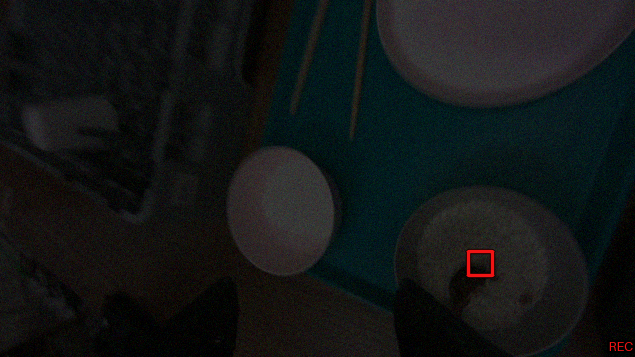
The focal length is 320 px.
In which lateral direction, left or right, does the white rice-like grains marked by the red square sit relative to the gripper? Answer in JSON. {"answer": "right"}
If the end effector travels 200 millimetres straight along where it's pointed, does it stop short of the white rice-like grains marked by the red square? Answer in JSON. {"answer": false}
